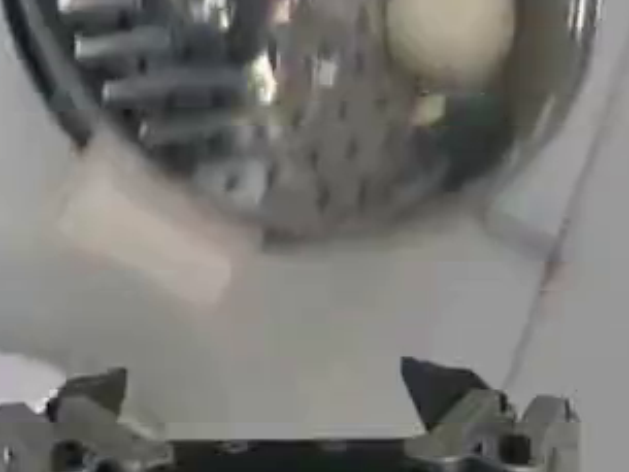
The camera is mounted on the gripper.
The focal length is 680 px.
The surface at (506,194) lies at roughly 0.596 m from the camera.
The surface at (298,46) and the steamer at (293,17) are 0.016 m apart.
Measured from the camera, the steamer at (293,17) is 0.362 m away.
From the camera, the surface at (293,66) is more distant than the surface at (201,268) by 0.072 m.
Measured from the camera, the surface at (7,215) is 0.438 m away.
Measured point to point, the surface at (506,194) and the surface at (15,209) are 0.399 m apart.
